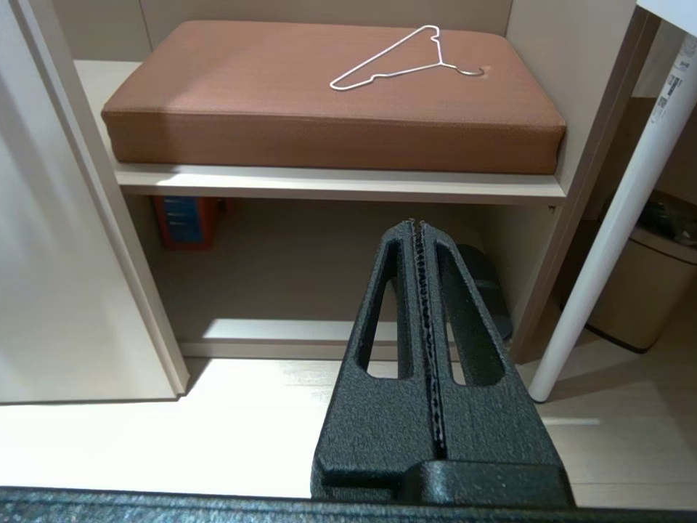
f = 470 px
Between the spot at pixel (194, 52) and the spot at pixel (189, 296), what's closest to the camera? The spot at pixel (194, 52)
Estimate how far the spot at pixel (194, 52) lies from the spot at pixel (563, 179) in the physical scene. Approximately 67.5 cm
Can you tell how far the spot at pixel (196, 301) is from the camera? Approximately 103.8 cm
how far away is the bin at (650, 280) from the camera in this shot Approximately 90.6 cm
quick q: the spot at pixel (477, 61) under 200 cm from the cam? Yes
